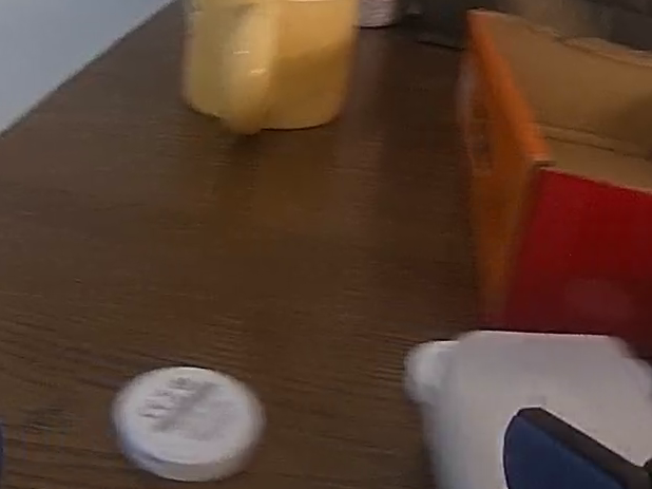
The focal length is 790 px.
If someone blew on the round white lid from the side facing away from the middle of the photo, which way would it drift in the image, left or right?
1: left
2: right
2

Rejecting the object shown higher in the frame, which of the round white lid or the yellow mug would be chosen?
1: the yellow mug
2: the round white lid
2

Scanning the photo bottom row first and moving up, which gets encountered later, the round white lid or the yellow mug?
1: the round white lid
2: the yellow mug
2

Does the white plastic case at column 467, row 432 come before or after the image centre in a right-to-left scan?
1: before
2: after
1

If the two objects were actually the same size, which would look smaller in the image, the round white lid or the yellow mug?
1: the round white lid
2: the yellow mug
2

